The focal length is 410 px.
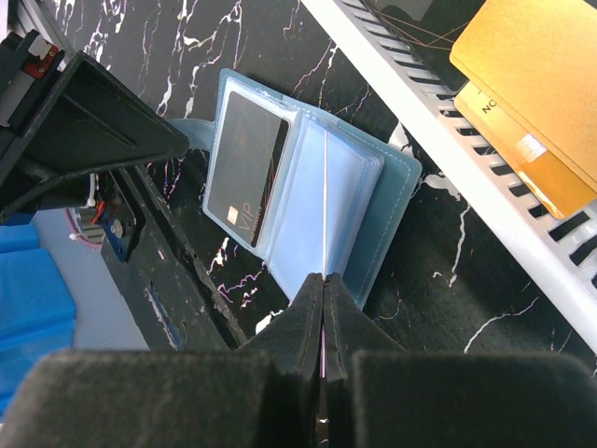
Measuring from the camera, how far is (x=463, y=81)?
5.94 inches

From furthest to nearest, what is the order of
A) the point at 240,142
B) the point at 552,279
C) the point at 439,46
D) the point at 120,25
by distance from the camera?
1. the point at 120,25
2. the point at 240,142
3. the point at 439,46
4. the point at 552,279

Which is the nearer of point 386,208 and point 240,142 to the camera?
point 386,208

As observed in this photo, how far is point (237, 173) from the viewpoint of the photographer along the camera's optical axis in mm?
260

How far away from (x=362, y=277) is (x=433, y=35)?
0.380ft

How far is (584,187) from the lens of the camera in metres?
0.126

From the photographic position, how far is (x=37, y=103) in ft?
0.689

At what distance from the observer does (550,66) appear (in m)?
0.126

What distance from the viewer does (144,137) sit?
24.8 cm

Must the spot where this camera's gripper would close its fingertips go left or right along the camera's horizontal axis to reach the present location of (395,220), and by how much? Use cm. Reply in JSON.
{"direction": "right", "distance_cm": 3.7}

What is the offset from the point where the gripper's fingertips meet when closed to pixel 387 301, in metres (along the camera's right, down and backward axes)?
(0.037, 0.020, -0.060)

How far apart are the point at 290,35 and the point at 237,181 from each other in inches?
3.63

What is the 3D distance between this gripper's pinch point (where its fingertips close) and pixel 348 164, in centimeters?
6.6

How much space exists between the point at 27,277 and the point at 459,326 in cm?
60.6

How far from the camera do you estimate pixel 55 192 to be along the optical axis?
40.8 cm

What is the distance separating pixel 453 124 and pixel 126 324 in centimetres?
43.0

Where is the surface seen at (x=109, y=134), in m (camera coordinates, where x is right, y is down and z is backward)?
(-0.106, -0.050, -0.235)

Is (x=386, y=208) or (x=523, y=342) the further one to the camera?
(x=386, y=208)

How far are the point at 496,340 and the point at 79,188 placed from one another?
40.7 cm

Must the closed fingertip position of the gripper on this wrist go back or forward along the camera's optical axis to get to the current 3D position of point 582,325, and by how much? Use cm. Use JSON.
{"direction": "back", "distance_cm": 3.8}

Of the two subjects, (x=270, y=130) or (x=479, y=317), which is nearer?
(x=479, y=317)

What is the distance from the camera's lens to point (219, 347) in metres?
0.338

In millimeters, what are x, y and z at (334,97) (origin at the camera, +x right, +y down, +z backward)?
(19, -68, -216)

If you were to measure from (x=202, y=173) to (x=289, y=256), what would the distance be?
0.118 metres

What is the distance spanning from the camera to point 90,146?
0.752 ft

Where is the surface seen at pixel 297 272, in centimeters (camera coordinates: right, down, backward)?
(0.0, 2.8, -23.3)

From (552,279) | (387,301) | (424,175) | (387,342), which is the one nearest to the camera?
(387,342)
